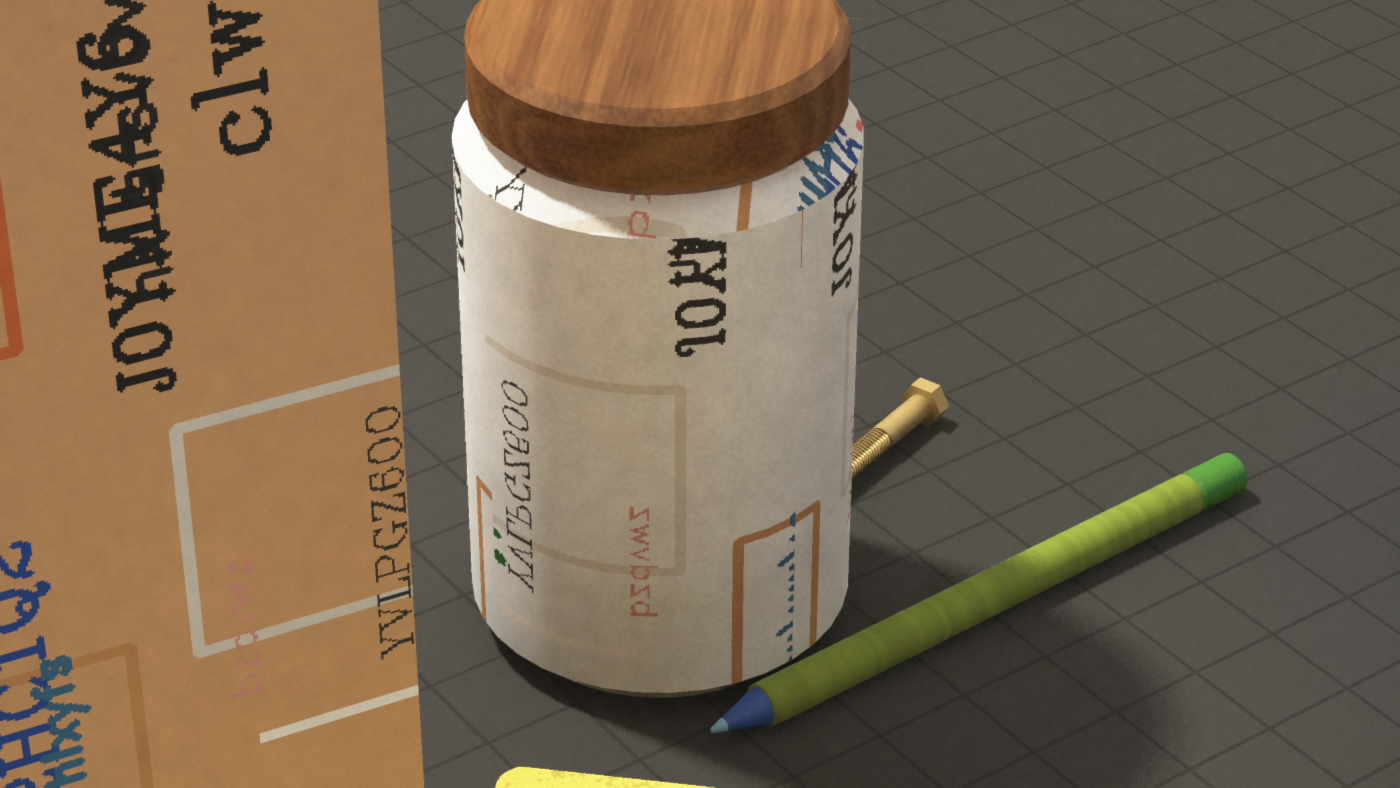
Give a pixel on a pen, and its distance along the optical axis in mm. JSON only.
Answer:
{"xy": [983, 595], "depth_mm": 562}

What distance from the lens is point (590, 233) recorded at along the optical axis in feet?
1.617

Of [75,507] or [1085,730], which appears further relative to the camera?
[1085,730]

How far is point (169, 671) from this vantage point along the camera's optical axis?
393 millimetres

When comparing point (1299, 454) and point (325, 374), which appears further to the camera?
point (1299, 454)

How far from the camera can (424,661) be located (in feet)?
1.829

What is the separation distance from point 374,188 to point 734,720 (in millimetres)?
188

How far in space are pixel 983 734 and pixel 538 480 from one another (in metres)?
0.087

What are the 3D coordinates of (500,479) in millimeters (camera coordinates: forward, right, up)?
(532, -33, -14)

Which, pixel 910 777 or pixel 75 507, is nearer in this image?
pixel 75 507

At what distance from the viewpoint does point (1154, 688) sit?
552 millimetres

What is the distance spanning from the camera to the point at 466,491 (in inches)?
23.56

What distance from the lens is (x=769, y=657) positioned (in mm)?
544

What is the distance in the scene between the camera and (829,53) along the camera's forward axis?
0.499 m

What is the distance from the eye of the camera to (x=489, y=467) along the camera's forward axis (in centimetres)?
53.4

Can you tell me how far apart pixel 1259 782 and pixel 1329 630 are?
0.143 ft

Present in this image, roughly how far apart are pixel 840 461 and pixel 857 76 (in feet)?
0.681

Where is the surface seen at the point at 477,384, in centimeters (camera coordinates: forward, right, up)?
(52.8, -3.6, 0.2)
